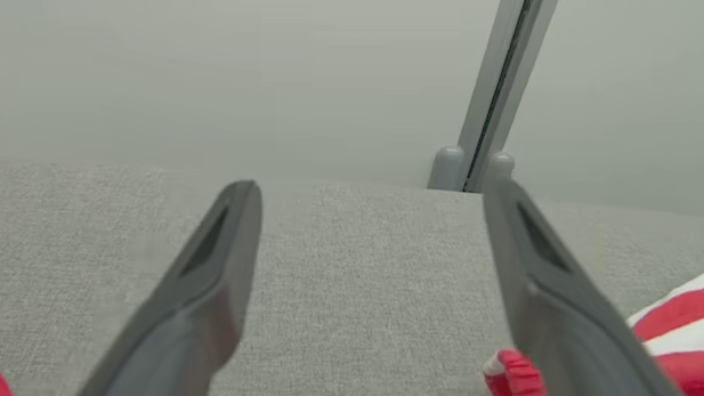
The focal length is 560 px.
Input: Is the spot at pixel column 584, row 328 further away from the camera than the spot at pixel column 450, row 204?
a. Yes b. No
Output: b
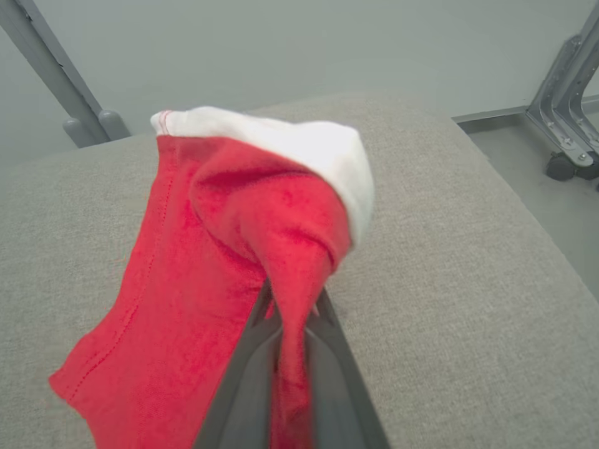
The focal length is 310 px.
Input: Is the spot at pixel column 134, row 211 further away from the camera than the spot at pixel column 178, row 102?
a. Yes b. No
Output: b
